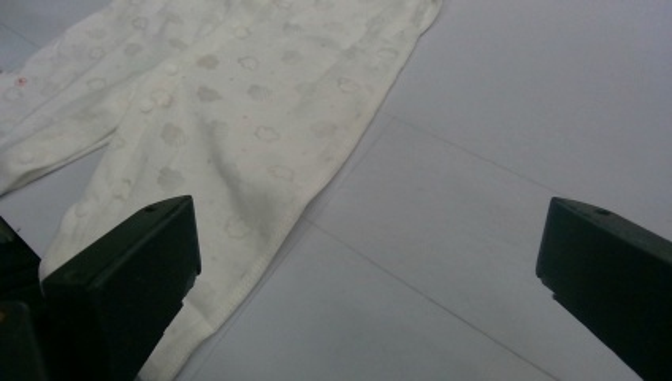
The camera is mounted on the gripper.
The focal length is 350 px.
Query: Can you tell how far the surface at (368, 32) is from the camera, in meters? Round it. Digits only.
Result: 0.27
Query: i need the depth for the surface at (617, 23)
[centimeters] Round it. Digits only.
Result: 25
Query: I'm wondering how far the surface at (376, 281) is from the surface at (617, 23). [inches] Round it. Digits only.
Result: 10
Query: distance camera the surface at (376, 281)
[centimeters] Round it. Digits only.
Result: 18
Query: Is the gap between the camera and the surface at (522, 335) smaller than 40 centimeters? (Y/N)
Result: Y
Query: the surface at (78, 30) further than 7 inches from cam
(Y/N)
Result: Y
